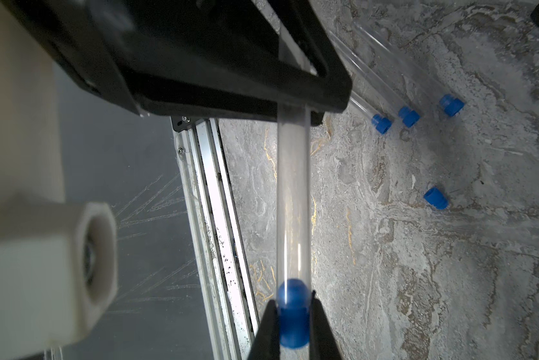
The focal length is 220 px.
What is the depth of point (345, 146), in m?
0.27
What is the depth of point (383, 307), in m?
0.25
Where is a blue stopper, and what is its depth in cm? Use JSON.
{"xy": [293, 305], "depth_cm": 8.9}
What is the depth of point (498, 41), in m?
0.22
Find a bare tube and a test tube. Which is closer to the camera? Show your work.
Bare tube: at (297, 272), depth ≈ 9.1 cm
Test tube: at (430, 86), depth ≈ 24.3 cm
Comparison: 9.1 < 24.3
Closer: bare tube
